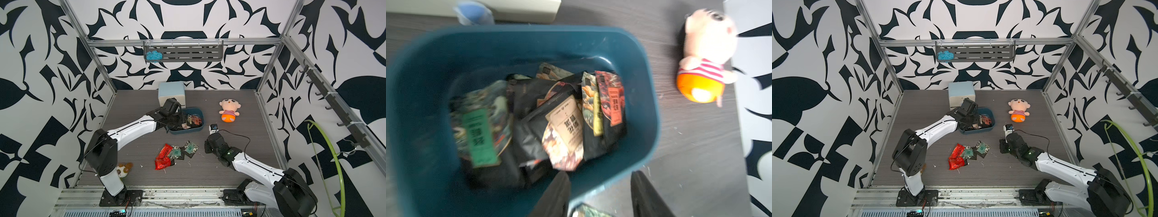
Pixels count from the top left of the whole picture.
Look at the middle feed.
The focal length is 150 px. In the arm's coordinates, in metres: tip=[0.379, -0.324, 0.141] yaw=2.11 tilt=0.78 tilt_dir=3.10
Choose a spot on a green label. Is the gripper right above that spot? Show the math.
Green label: pixel (479, 135)
Spot straight below the gripper: (563, 157)
Error right in the image ≈ -0.074 m
Error up in the image ≈ 0.022 m
Image right, in the arm's axes = (cos(yaw), sin(yaw)) = (cos(2.11), sin(2.11)) = (-0.513, 0.858)
Image up, in the arm's axes = (-sin(yaw), cos(yaw)) = (-0.858, -0.513)
Move = error right × image right + error up × image up = -0.074 × (-0.513, 0.858) + 0.022 × (-0.858, -0.513) = (0.019, -0.075) m
Target = tip + move = (0.379, -0.324) + (0.019, -0.075) = (0.398, -0.399) m
Distance to move = √(0.019² + (-0.075)²) = 0.077 m
Lined up (within 0.02 m)? 0.077 ≥ 0.02, so no
